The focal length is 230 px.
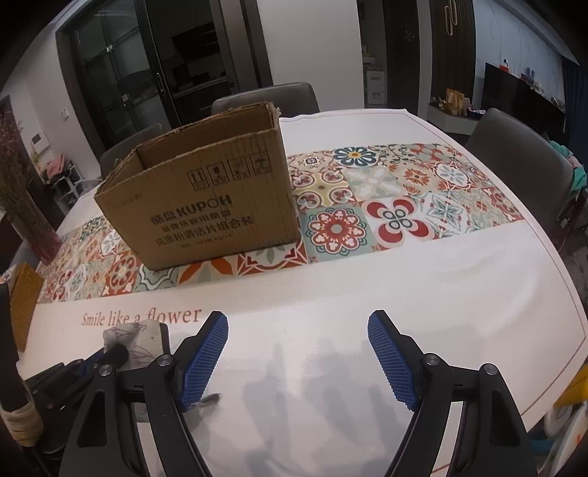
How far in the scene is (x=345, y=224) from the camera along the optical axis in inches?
12.03

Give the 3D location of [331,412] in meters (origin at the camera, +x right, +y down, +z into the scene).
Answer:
(0.031, 0.145, 0.166)

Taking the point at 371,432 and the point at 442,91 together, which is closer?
the point at 371,432

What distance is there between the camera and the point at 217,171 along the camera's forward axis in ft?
0.652

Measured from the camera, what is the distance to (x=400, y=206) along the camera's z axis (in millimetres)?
318

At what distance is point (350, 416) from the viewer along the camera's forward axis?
6.35 inches

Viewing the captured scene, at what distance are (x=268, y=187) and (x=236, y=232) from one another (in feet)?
0.242

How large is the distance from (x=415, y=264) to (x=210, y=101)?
3.637 m

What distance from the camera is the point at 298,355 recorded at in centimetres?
20.7

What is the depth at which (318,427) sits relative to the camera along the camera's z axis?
0.521 ft

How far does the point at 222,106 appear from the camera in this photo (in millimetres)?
646

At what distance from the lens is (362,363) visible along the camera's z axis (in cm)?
19.3

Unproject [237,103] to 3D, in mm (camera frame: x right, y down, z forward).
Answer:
(-208, -522, 644)

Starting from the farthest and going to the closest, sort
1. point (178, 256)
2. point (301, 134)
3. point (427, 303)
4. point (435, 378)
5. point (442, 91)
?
1. point (442, 91)
2. point (301, 134)
3. point (178, 256)
4. point (427, 303)
5. point (435, 378)

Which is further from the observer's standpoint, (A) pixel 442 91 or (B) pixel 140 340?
(A) pixel 442 91

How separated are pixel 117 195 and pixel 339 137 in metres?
0.487

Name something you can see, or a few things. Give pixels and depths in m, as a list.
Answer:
- round table [478, 293]: 0.210 m
- pouch [143, 339]: 0.168 m

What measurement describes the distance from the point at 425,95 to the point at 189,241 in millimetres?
2942
